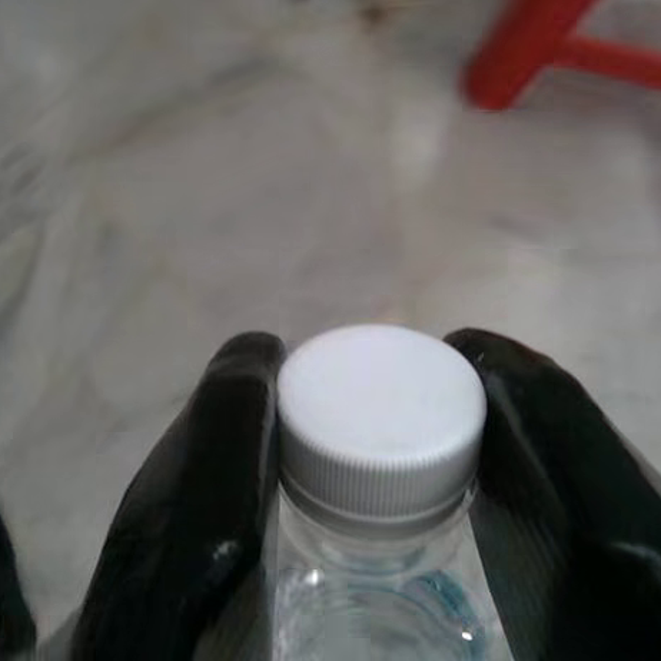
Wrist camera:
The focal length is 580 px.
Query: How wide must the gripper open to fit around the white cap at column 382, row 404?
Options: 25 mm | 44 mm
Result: 25 mm
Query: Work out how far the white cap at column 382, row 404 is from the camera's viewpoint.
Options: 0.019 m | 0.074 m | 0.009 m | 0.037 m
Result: 0.074 m
